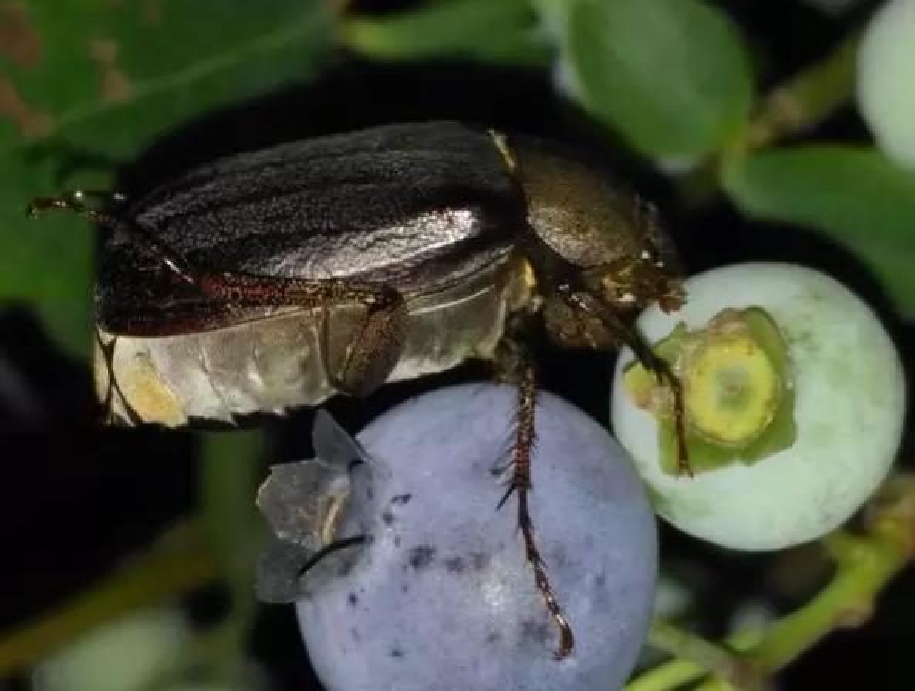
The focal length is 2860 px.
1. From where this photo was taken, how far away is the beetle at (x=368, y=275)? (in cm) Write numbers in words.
Nine centimetres
